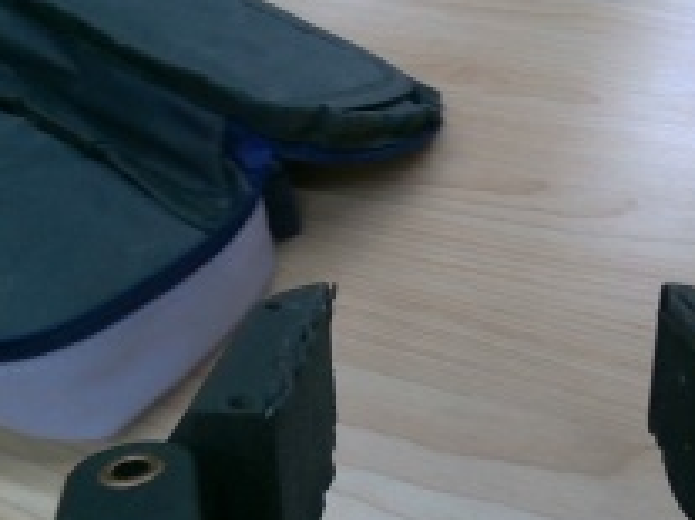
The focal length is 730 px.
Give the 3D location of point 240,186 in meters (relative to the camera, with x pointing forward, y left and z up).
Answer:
(0.240, 0.033, 0.023)

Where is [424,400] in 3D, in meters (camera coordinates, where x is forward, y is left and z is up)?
(0.212, -0.023, -0.041)

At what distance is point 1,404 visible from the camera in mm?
200

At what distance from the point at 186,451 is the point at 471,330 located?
16.4cm

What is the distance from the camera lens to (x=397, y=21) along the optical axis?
346mm

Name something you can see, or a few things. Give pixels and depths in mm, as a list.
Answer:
- pencil case (8, 209): 269 mm

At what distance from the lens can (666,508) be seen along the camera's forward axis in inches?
7.17

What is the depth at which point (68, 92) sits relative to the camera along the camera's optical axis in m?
0.292

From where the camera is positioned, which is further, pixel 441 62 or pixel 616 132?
pixel 441 62

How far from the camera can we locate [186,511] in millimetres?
64

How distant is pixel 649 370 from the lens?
21.0cm

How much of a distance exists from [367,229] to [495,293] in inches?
2.06

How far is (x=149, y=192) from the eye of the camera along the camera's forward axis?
0.268m

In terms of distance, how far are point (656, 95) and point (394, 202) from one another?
0.125 m

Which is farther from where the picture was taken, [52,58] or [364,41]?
[364,41]

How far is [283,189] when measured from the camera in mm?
246

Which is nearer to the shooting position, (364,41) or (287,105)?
(287,105)
